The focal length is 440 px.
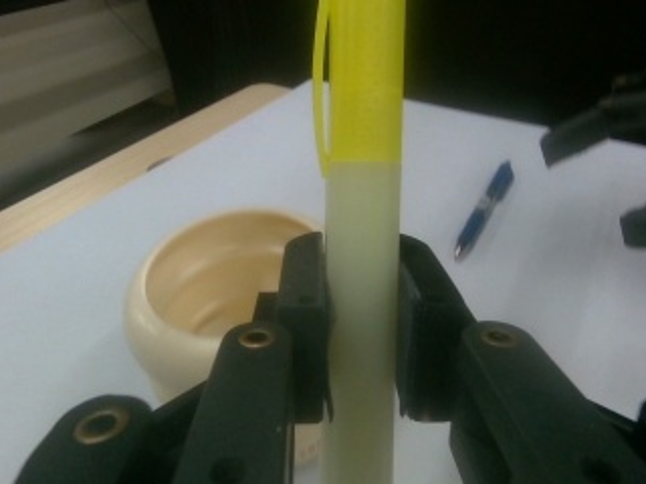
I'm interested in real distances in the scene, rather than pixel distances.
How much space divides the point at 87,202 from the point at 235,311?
0.277m

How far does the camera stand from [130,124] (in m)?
2.053

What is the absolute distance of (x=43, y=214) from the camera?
0.426 metres

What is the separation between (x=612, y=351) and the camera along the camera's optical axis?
264 millimetres

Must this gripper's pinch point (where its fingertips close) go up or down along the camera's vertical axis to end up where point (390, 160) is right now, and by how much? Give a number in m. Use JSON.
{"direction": "up", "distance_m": 0.024}

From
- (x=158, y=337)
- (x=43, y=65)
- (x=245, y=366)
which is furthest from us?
(x=43, y=65)

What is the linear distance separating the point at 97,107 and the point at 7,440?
157.6 centimetres

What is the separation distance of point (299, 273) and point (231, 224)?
0.461ft

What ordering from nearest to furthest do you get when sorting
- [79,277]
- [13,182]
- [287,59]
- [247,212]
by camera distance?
[247,212]
[79,277]
[287,59]
[13,182]

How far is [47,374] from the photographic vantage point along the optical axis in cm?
26.0

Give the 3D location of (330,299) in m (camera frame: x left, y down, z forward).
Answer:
(-0.001, 0.012, 0.091)

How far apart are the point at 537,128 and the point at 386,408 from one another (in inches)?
18.81

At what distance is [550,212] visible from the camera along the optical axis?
369 mm

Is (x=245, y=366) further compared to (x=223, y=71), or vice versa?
(x=223, y=71)

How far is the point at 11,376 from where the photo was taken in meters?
0.260

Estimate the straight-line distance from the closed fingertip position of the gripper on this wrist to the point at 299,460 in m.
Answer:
0.140

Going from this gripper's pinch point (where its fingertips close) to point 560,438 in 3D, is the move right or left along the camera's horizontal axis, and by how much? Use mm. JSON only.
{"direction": "right", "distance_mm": 21}

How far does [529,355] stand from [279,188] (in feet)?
1.169

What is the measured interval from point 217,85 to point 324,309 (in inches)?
61.71

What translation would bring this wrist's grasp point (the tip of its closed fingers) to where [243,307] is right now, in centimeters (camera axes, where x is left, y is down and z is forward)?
(5.4, 3.1, 14.3)

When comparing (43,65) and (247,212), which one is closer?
(247,212)

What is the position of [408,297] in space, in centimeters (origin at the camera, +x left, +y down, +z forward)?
(-1.6, 1.0, 8.3)

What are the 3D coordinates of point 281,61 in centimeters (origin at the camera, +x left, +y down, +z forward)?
(11.9, -51.4, 124.2)

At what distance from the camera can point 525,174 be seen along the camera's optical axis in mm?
415

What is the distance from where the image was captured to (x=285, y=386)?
2.38 inches

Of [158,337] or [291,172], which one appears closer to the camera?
[158,337]

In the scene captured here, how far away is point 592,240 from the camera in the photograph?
340 millimetres
